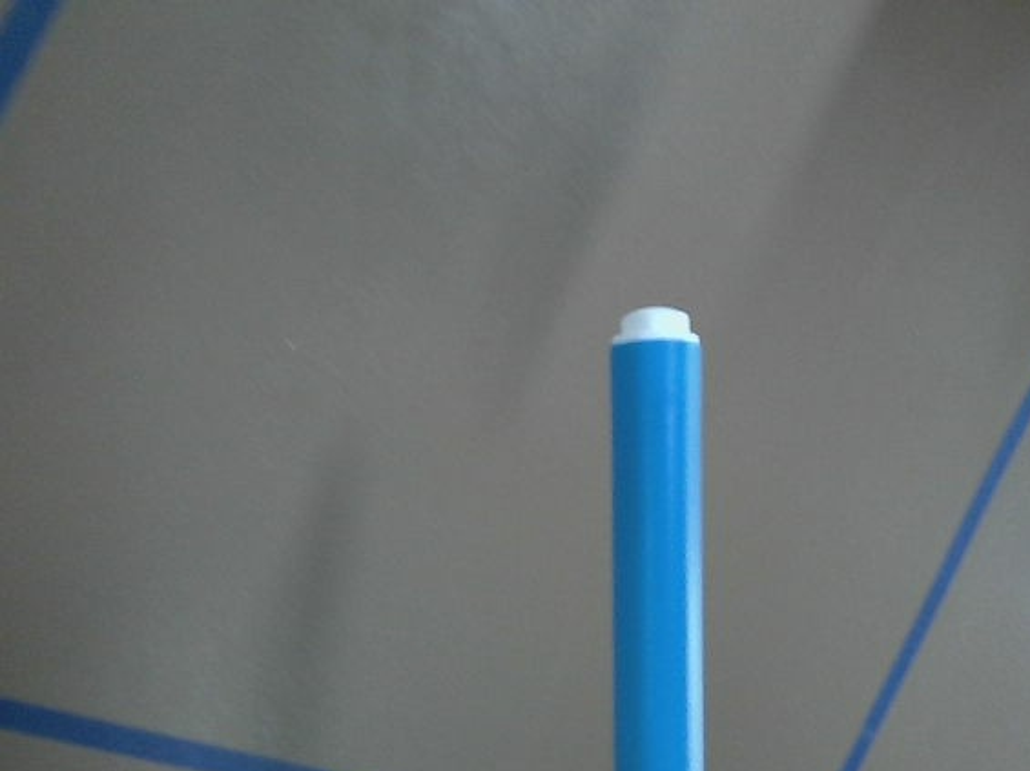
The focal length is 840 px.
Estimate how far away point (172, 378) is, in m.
0.255
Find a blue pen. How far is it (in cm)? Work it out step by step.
Pixel: (653, 347)
Endpoints: (615, 591), (701, 590)
Size in the image = sqrt((701 - 615)**2 + (591 - 590)**2) = 86 px
True size ~ 1.4 cm
Distance from the camera = focal length * true size / size in the image = 840 * 1.4 / 86 = 13.7 cm
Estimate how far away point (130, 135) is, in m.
0.239
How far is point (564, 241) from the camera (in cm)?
29.1
